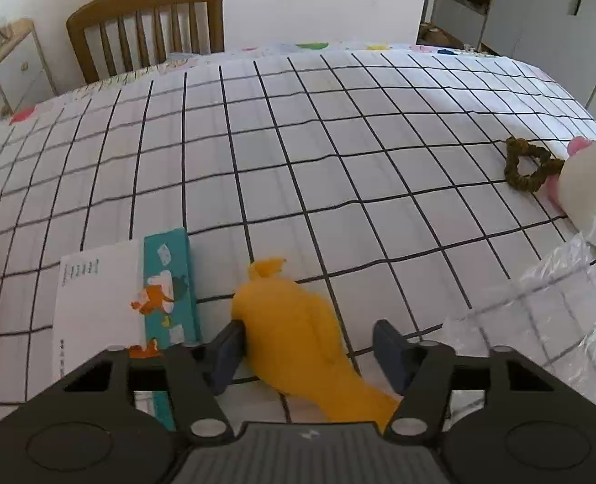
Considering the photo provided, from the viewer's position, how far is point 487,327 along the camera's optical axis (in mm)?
170

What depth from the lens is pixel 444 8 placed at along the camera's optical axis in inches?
84.61

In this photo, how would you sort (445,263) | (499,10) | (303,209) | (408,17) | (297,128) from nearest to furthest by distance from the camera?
(445,263) < (303,209) < (297,128) < (408,17) < (499,10)

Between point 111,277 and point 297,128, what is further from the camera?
point 297,128

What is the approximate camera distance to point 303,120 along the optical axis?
275 mm

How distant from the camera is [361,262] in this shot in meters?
0.196

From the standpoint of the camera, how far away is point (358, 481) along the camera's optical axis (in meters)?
0.044

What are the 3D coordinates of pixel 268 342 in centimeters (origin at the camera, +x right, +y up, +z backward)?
(-1.3, -4.2, -14.0)

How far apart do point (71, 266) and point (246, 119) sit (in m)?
0.182

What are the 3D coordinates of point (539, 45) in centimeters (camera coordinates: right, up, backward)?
(150.6, 125.1, -148.8)

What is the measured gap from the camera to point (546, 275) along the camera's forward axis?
188mm

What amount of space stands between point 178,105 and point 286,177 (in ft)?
0.476

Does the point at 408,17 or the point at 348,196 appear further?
the point at 408,17

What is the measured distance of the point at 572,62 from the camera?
130.1cm

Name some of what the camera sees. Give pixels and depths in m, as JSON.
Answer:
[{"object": "table", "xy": [358, 133], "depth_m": 0.267}, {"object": "yellow toy", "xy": [299, 334], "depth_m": 0.138}]

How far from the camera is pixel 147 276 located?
16.4 cm

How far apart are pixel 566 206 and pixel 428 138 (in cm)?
13.1

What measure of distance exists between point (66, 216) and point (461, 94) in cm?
39.5
